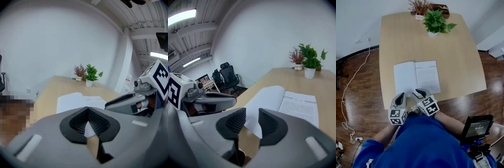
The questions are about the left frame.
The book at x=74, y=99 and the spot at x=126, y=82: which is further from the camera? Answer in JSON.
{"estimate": "spot at x=126, y=82"}
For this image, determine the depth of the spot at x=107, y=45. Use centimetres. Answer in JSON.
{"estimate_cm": 99.2}
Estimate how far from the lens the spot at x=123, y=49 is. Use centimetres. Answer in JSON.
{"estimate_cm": 103.9}
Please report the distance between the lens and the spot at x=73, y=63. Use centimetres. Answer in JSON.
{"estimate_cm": 88.8}
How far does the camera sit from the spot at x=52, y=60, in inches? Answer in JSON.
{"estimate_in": 28.8}
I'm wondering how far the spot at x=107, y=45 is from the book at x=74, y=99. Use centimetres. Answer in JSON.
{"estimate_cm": 144.1}
